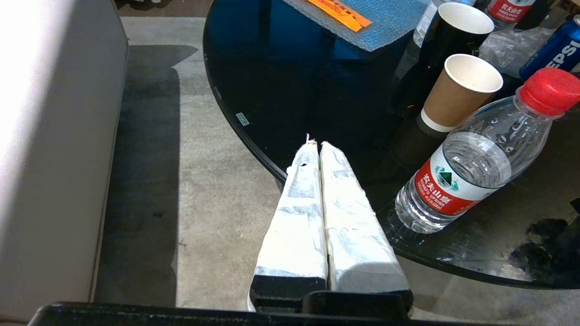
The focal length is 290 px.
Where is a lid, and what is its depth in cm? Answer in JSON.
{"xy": [550, 89], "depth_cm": 19.3}
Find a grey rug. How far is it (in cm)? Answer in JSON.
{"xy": [194, 194], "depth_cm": 83.2}
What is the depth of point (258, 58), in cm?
51.3
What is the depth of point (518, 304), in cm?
73.7
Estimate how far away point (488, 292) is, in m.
0.747
